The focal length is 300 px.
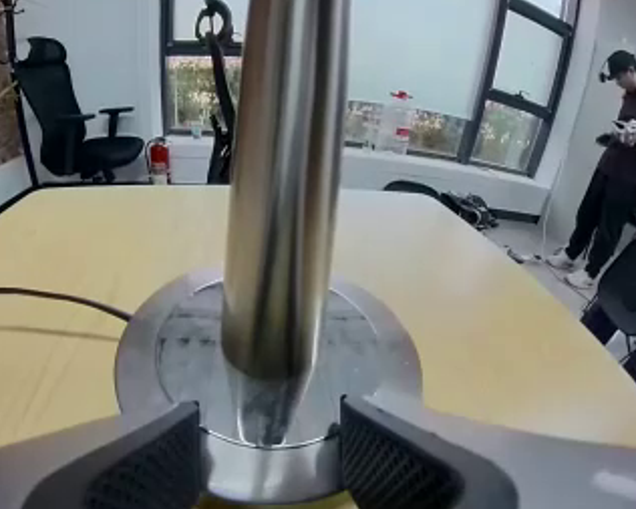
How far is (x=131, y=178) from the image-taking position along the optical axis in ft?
6.533

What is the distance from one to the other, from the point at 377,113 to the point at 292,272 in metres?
2.602

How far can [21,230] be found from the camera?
0.238m

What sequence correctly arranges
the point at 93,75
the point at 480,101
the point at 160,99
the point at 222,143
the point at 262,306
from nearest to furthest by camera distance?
the point at 262,306 → the point at 222,143 → the point at 93,75 → the point at 160,99 → the point at 480,101

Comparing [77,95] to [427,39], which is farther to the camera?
[427,39]

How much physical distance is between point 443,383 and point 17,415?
0.240m

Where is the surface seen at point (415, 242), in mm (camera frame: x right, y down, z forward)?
(108, -13, 334)

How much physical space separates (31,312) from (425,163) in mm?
2650

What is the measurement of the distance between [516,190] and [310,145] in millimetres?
3279

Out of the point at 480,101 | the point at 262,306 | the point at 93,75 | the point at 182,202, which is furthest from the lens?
the point at 480,101

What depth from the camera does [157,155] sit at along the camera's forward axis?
1830 mm

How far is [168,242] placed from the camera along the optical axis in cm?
26.3

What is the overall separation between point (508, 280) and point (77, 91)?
254.1 cm

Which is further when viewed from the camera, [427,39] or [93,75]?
[427,39]

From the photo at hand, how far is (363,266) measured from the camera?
275 mm

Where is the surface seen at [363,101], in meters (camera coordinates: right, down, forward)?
(0.386, -1.229, 2.316)

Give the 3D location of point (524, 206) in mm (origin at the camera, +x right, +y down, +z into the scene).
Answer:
(2074, -478, 2802)

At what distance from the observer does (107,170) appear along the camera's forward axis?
1.477 meters

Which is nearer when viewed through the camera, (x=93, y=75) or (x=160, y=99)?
(x=93, y=75)

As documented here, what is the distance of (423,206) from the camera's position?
1.444 feet

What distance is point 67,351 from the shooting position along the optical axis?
13.9 cm

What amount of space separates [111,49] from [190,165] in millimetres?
1008

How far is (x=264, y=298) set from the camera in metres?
0.099
